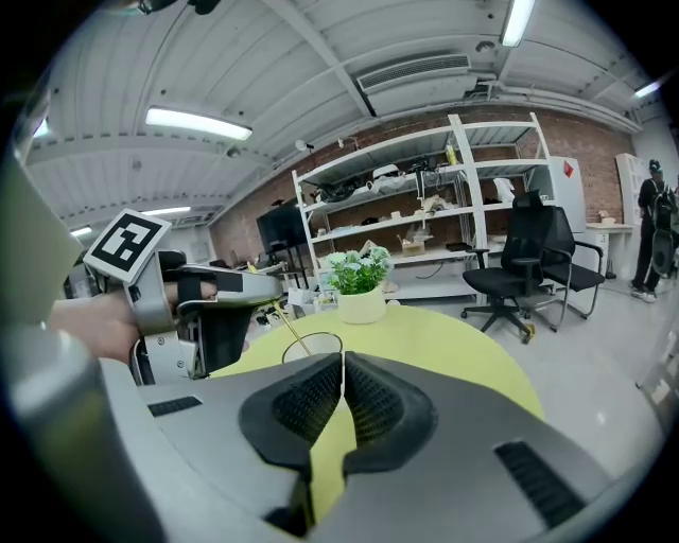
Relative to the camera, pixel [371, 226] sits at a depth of 6.1 feet.
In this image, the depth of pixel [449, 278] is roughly 6.6 feet.
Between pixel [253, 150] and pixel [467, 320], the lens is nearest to pixel [467, 320].
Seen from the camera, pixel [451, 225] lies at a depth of 6.4 feet.
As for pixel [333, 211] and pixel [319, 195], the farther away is pixel [333, 211].
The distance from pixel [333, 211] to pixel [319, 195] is 2.2 feet.
